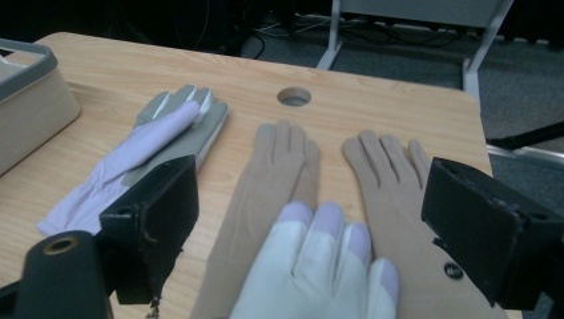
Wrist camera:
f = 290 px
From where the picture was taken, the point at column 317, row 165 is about 13.0 inches away.
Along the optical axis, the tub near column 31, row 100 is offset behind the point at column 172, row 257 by 10.2 inches.
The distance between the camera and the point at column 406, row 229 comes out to 10.1 inches.
